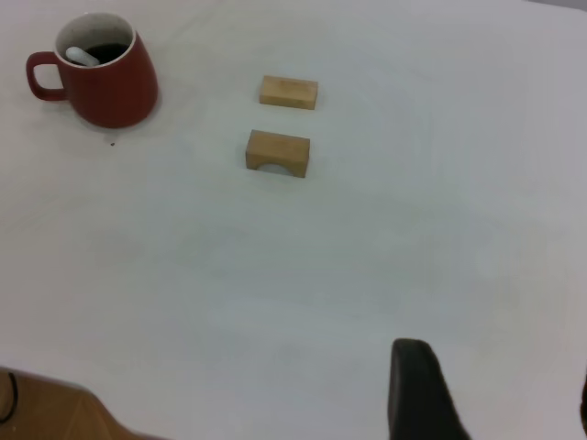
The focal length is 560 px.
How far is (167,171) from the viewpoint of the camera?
0.57m

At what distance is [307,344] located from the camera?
0.48 metres

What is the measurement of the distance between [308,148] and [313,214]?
65 millimetres

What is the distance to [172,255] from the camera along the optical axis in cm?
51.9

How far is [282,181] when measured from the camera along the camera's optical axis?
56.2 cm

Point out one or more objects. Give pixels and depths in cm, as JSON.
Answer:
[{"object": "spoon", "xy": [82, 57], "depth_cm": 55.3}, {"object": "cup", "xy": [106, 82], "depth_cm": 53.8}]

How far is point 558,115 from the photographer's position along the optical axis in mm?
607

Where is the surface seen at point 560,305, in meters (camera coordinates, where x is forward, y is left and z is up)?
(0.498, -0.240, -0.071)

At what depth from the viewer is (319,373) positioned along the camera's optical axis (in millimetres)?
465

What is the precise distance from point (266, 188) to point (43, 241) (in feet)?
0.71

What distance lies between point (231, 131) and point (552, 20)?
1.370ft

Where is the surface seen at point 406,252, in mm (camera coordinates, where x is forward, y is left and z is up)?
(522, -110, -26)

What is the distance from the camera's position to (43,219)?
0.54 m

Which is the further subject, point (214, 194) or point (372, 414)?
point (214, 194)

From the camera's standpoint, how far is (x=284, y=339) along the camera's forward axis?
0.48 metres

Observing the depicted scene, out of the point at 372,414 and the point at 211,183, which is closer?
the point at 372,414

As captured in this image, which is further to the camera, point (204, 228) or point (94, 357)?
point (204, 228)

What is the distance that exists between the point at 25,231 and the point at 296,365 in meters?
0.28
